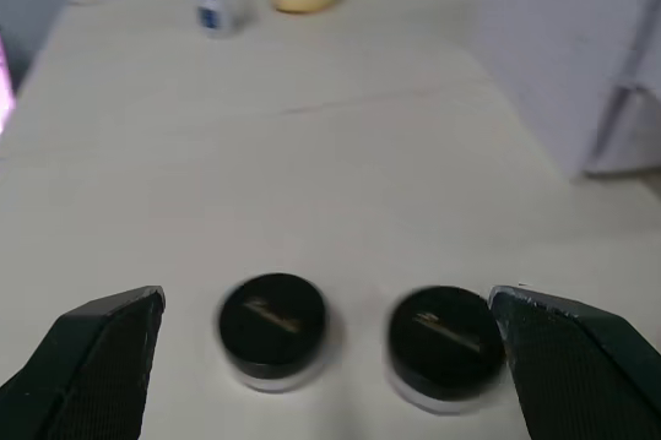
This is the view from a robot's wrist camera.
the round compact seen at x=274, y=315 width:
4.7 cm
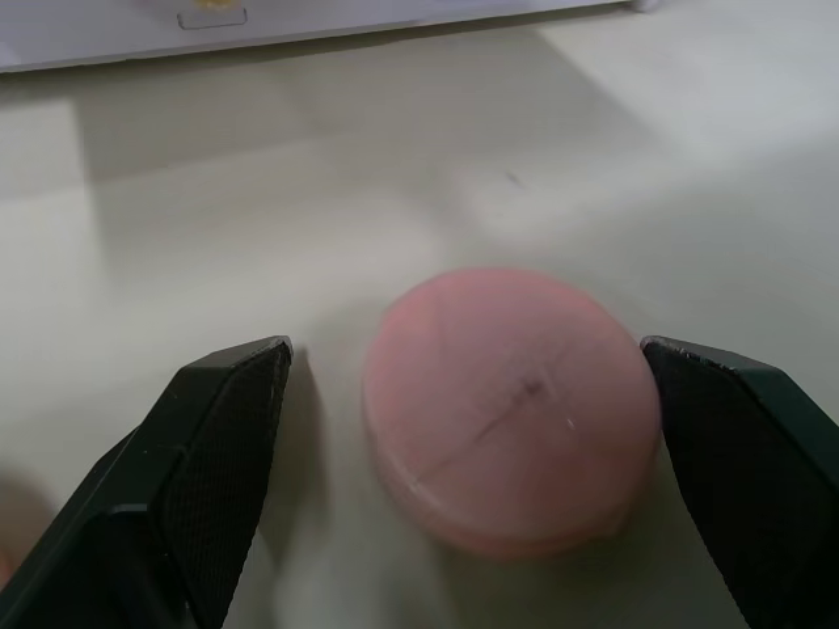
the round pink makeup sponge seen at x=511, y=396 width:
4.9 cm
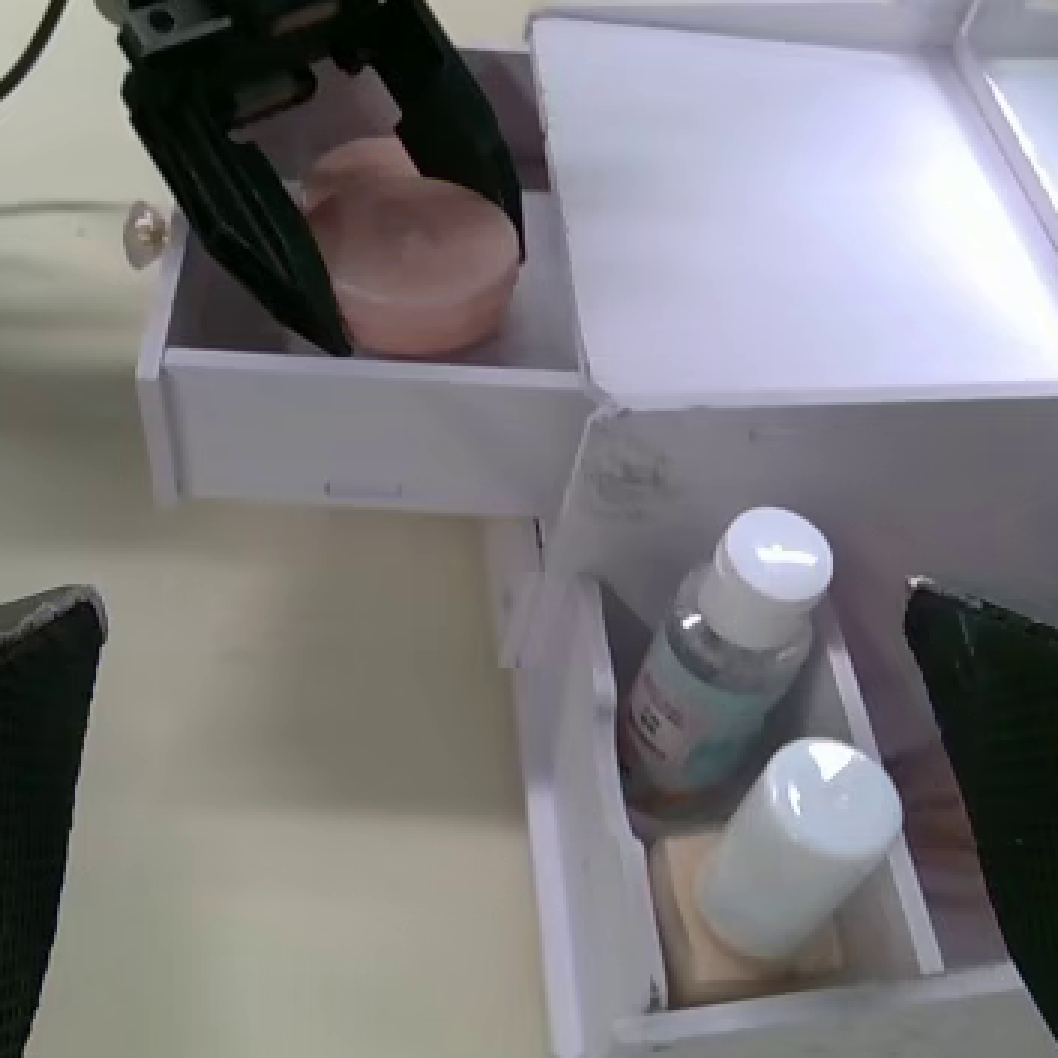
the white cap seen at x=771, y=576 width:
2.0 cm
